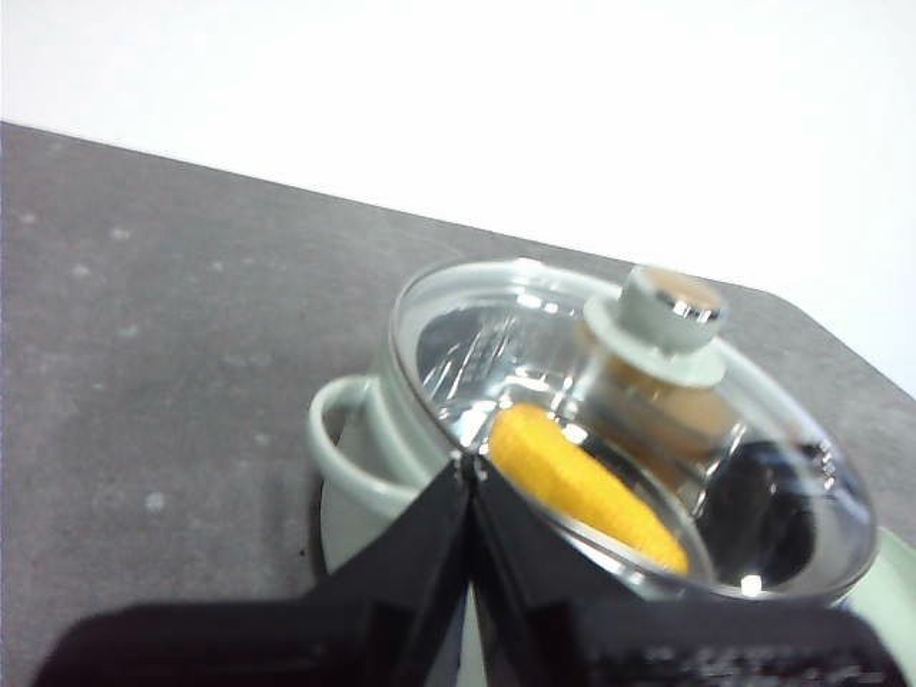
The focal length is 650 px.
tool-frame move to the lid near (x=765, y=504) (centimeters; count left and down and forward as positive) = (-15.7, 12.9, 18.0)
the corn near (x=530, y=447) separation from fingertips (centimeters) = 21.8
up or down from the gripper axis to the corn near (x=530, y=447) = down
